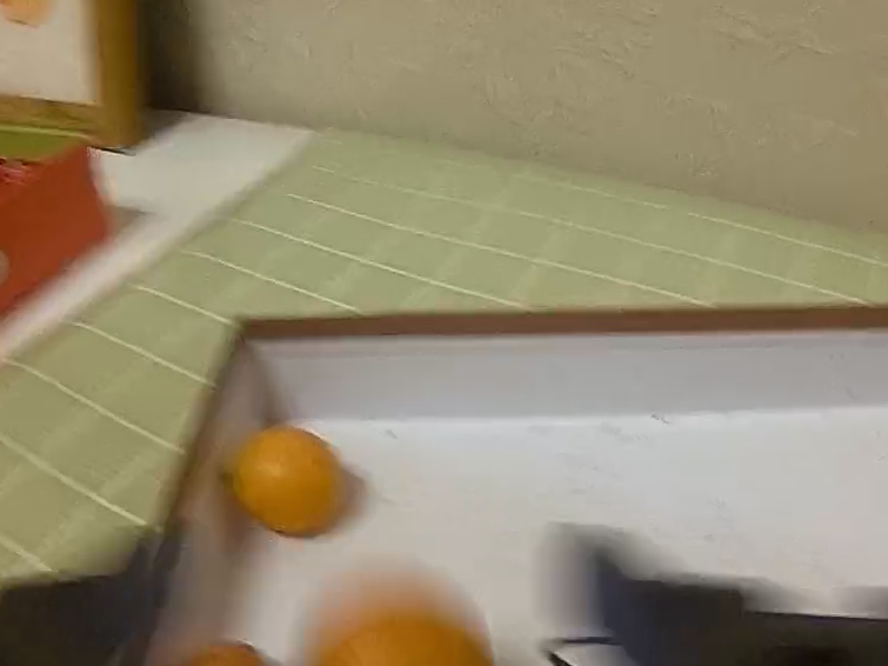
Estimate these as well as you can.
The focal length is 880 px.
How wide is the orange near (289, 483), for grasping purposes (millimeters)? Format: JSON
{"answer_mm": 36}
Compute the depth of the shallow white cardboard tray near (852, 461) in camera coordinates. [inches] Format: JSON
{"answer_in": 10.8}
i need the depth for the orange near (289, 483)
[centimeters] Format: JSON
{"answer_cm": 26.2}
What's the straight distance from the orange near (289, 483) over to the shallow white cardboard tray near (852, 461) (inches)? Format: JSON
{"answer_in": 7.7}
